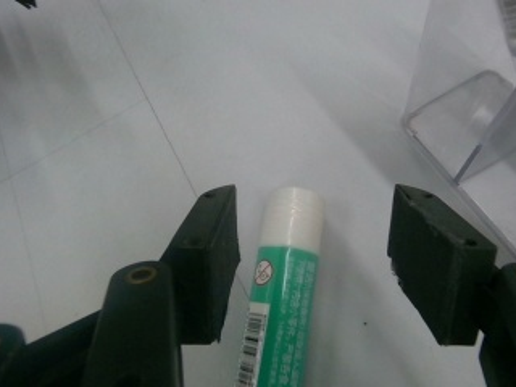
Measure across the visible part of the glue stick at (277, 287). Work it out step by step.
True size ~ 2.3 cm
Edge pixels: (252, 284), (312, 292)
Apparent size = sqrt((312 - 252)**2 + (292 - 284)**2) = 61 px
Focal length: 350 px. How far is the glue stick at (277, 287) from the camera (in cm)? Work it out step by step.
Distance = focal length * true size / apparent size = 350 * 2.3 / 61 = 13.2 cm
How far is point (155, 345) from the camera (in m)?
0.051
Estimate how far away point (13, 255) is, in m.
0.184
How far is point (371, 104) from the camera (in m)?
0.182
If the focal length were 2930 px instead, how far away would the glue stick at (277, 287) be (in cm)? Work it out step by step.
Distance = focal length * true size / apparent size = 2930 * 2.3 / 61 = 110.5 cm
